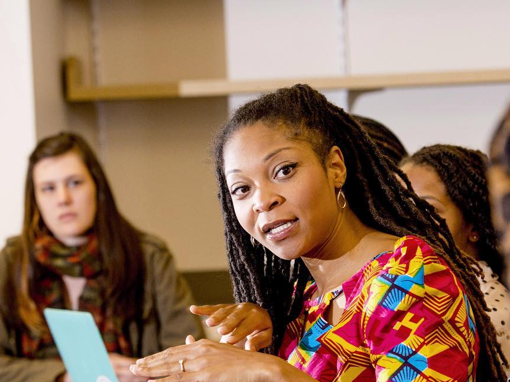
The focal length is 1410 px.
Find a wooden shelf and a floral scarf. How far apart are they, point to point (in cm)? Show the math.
Wooden shelf: pixel (265, 86), depth ≈ 420.8 cm
Floral scarf: pixel (57, 296), depth ≈ 362.6 cm
Offset in the image plane ≈ 81.6 cm
Depth offset = 420.8 - 362.6 = 58.2 cm
Distance = √(offset in the image plane² + depth offset²) = √(81.6² + 58.2²) = 100.2 cm
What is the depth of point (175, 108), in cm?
445.3
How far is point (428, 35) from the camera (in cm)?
446.7
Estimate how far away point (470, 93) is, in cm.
447.7
